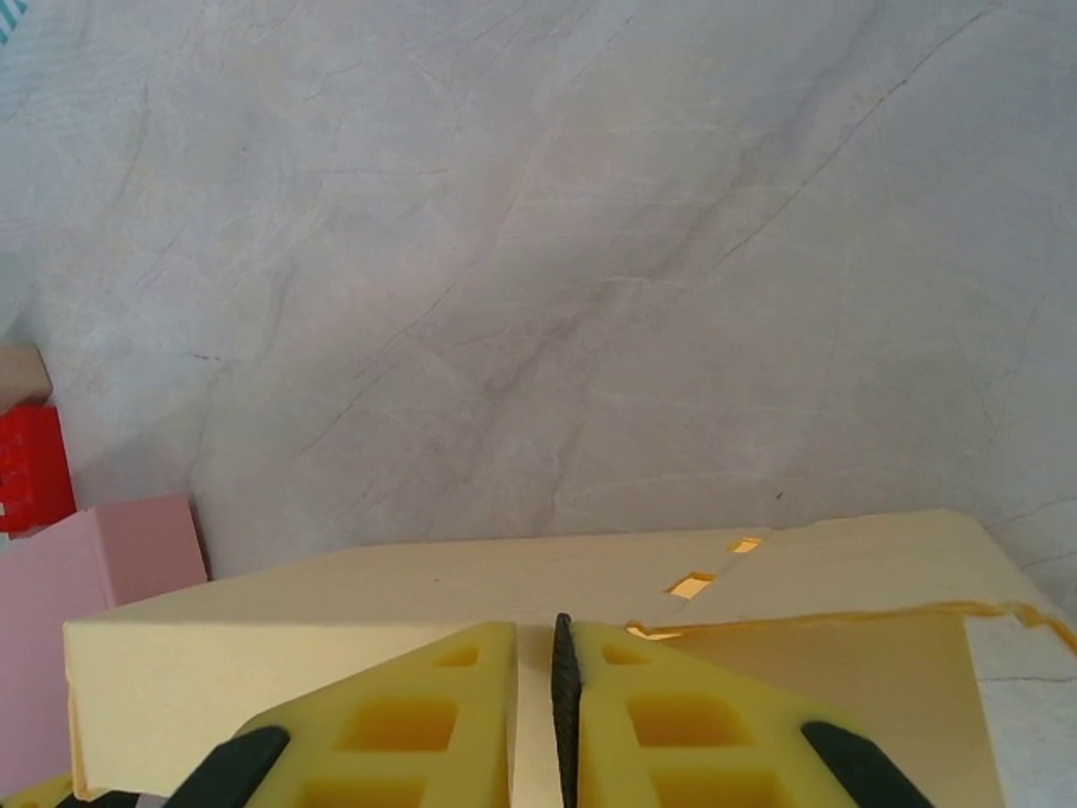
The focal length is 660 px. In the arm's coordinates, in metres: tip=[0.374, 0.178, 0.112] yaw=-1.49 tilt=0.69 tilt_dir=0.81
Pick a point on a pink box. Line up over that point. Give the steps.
Pink box: at (122, 554)
Going straight down, the gripper lands at: (634, 598)
Offset right in the image ≈ -0.221 m
Offset up in the image ≈ -0.013 m, after correcting for the viewing angle (in raw pixels, the point is above the landing spot)
Image right, in the arm's axes = (cos(yaw), sin(yaw)) = (cos(-1.49), sin(-1.49)) = (0.081, -0.997)
Image up, in the arm's axes = (-sin(yaw), cos(yaw)) = (0.997, 0.081)
Move = offset right * image right + offset up * image up = -0.221 * (0.081, -0.997) + (-0.013) * (0.997, 0.081) = (-0.031, 0.219) m
Goal = tip + move = (0.374, 0.178) + (-0.031, 0.219) = (0.343, 0.397) m
Distance to move = sqrt((-0.031)^2 + 0.219^2) = 0.221 m
Already lined up (within 0.02 m)? 0.221 >= 0.02, so no
